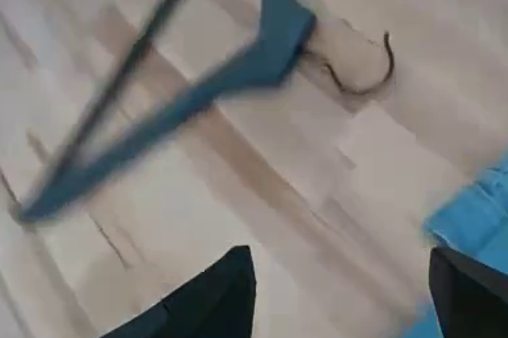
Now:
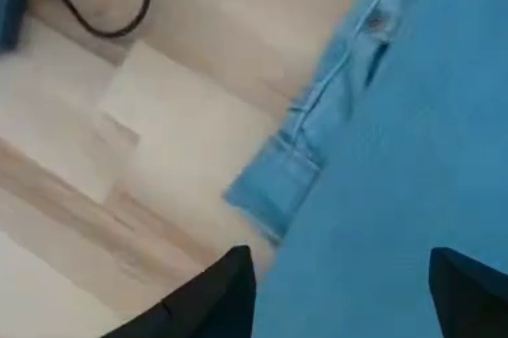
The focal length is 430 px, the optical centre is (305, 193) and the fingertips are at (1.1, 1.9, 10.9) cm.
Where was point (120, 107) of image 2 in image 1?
[347, 143]
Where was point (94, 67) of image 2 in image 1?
[335, 113]
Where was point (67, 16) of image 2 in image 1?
[324, 75]
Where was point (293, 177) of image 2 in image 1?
[486, 218]
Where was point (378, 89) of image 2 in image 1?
out of view
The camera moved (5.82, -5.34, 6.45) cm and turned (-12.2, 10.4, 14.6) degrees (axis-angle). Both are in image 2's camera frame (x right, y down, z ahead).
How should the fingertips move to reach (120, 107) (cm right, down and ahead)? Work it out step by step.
Same point in image 1: (347, 143)
Lens distortion: small
Corrected for the turn = (347, 143) rotated by (12.2, -10.4, -14.6) degrees = (243, 48)
Disparity in x = 243 - 120 = 123 px
Pixels from centre = 243 - 305 = -62 px
Depth = (focal length * move right - pixels from centre * move ahead) / disparity = (430 * 5.82 - (-62) * 6.45) / 123 = (2502.6 - (-399.9)) / 123 = 2902.5 / 123 = 23.6 cm
Right of the camera = (x - centre x) * depth / focal length = (120 - 305) * 23.6 / 430 = -10.2 cm
Down from the camera = (y - centre y) * depth / focal length = (107 - 193) * 23.6 / 430 = -4.7 cm
From the fingertips = (right, down, depth) - fingertips = (-10.2, -4.7, 23.6) - (1.1, 1.9, 10.9) = (-11.3, -6.6, 12.7) cm
Is that point where the fingertips would close? no
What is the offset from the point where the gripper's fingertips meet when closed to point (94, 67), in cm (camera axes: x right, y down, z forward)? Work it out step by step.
Same point in image 1: (335, 113)
Lens distortion: small
Corrected for the turn = (335, 113) rotated by (12.2, -10.4, -14.6) degrees = (222, 17)
Disparity in x = 222 - 94 = 128 px
Pixels from centre = 222 - 305 = -83 px
Depth = (focal length * move right - pixels from centre * move ahead) / disparity = (430 * 5.82 - (-83) * 6.45) / 128 = (2502.6 - (-535.35)) / 128 = 3037.95 / 128 = 23.7 cm
Right of the camera = (x - centre x) * depth / focal length = (94 - 305) * 23.7 / 430 = -11.6 cm
Down from the camera = (y - centre y) * depth / focal length = (67 - 193) * 23.7 / 430 = -6.9 cm
From the fingertips = (right, down, depth) - fingertips = (-11.6, -6.9, 23.7) - (1.1, 1.9, 10.9) = (-12.7, -8.8, 12.8) cm
Is that point where the fingertips would close? no
